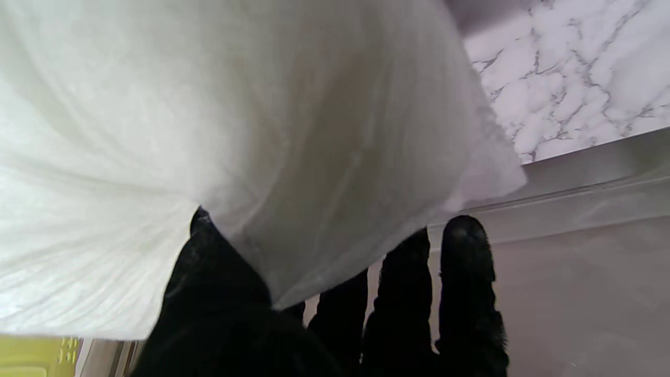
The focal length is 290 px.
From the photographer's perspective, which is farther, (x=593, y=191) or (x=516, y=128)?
(x=593, y=191)

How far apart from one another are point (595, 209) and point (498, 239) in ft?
0.40

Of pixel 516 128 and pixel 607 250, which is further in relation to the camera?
pixel 607 250

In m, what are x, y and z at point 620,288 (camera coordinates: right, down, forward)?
(0.345, 0.105, 0.332)

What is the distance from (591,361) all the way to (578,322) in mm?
41

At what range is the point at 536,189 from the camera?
1.316 ft

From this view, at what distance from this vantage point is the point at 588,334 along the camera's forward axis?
33.0cm

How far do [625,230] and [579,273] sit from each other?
0.08 meters

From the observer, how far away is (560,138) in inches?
12.30

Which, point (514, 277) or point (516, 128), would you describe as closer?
point (516, 128)

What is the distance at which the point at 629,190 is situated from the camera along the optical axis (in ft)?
1.19

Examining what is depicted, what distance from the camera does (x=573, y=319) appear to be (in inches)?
13.40

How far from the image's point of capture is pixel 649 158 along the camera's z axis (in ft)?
1.15

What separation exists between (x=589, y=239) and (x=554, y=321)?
0.12 meters

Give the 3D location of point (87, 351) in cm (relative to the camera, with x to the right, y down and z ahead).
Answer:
(-38.3, 24.1, 44.6)

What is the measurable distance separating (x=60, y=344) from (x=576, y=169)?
2.354ft

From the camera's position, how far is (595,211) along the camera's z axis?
36.8 centimetres

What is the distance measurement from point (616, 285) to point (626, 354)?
7.6 centimetres

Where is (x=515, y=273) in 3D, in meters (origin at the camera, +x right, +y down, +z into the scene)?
(0.250, 0.099, 0.380)

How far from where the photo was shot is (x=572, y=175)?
38.1 centimetres

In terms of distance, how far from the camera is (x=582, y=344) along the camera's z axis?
1.075ft
